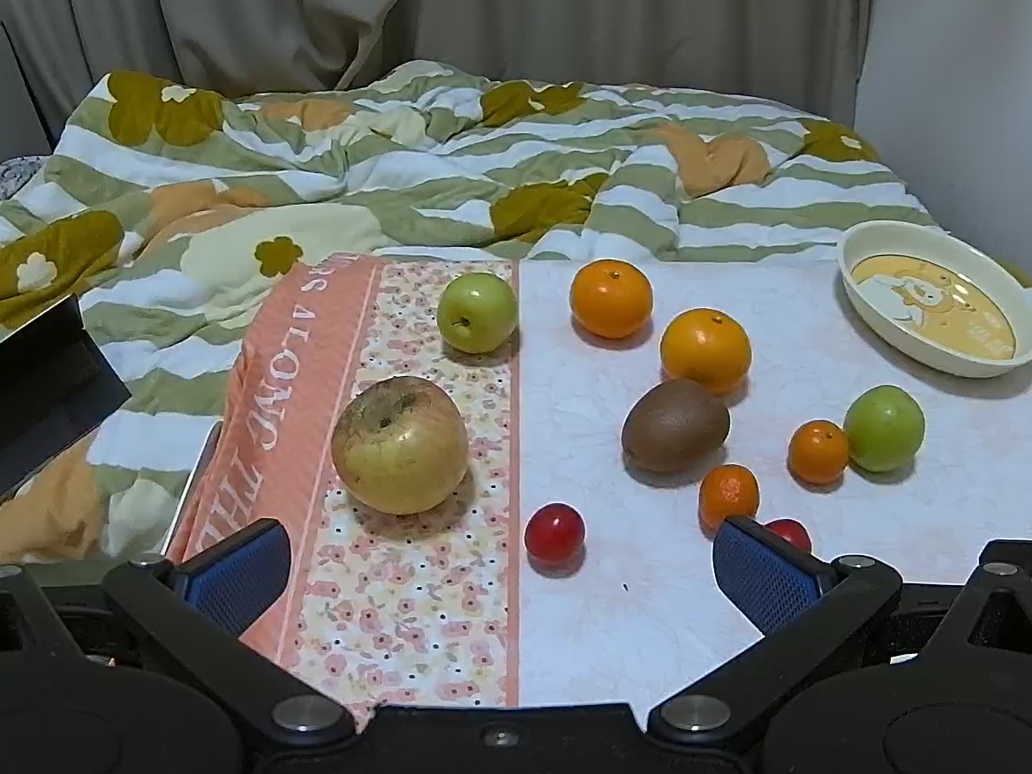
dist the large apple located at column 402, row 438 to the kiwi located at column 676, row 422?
0.147 m
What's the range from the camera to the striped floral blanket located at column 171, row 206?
0.923 m
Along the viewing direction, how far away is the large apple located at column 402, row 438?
0.315 m
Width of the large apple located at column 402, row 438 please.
0.067 m
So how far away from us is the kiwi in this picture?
0.351 m
